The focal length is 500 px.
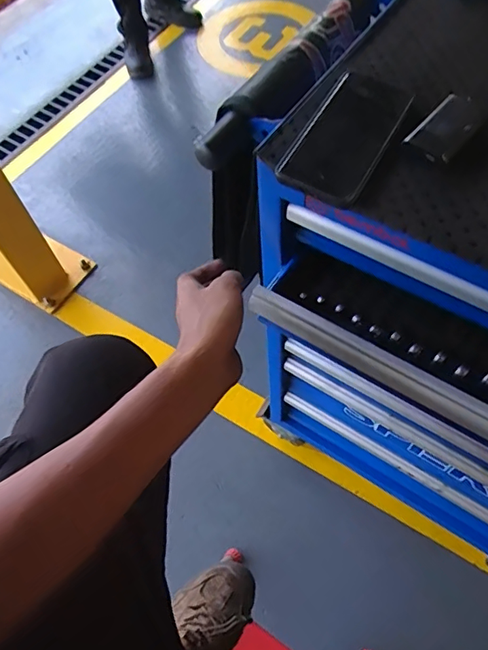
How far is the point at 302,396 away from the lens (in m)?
1.00

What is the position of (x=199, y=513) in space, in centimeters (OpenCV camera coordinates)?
(-11.4, 48.3, 128.3)

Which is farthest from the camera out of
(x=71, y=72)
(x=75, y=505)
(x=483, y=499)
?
(x=71, y=72)

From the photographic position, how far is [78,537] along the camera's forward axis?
0.37 meters

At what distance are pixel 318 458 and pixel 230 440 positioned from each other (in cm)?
23.9

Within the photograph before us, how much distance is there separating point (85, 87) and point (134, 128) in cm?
56.7

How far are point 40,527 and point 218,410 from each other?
0.97 m

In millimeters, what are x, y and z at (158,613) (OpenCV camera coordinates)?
(-83, 279, 486)

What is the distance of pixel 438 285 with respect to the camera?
0.48 m

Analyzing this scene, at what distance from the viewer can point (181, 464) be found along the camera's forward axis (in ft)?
4.25

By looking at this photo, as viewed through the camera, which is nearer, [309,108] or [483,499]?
[309,108]

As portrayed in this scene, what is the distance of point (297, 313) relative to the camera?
560 mm

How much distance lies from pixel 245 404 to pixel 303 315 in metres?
0.82

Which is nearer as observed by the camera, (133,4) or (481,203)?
(481,203)

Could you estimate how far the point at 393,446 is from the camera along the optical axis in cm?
92.8

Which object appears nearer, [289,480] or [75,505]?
[75,505]

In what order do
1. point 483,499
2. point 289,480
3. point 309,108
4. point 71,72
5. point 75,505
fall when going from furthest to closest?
point 71,72 > point 289,480 > point 483,499 > point 309,108 > point 75,505

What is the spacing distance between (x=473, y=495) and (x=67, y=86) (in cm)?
243.4

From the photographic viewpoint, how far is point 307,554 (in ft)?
4.06

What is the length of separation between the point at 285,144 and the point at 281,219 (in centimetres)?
8.5

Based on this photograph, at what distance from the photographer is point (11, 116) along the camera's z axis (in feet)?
7.46

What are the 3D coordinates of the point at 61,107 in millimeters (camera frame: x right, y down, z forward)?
(-873, -1042, 2369)

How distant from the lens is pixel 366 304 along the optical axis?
60.0 centimetres
